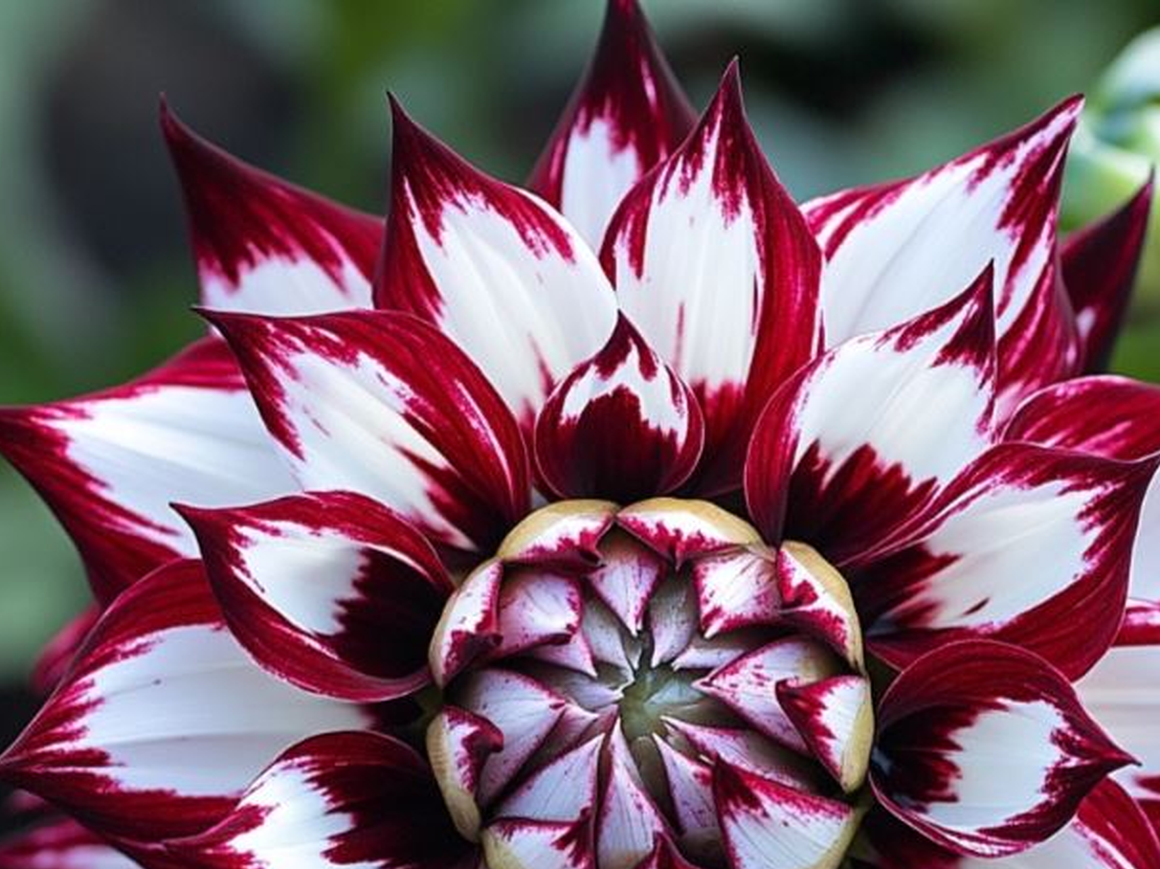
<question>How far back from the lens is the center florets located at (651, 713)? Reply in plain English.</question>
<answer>The center florets located at (651, 713) appears at a camera distance of 25.5cm.</answer>
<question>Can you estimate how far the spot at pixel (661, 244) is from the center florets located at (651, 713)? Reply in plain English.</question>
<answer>The direct distance between the center florets located at (651, 713) and the spot at pixel (661, 244) works out to 3.6cm.</answer>
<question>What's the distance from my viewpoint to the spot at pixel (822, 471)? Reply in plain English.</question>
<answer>The spot at pixel (822, 471) sits 26.3cm from the camera.</answer>
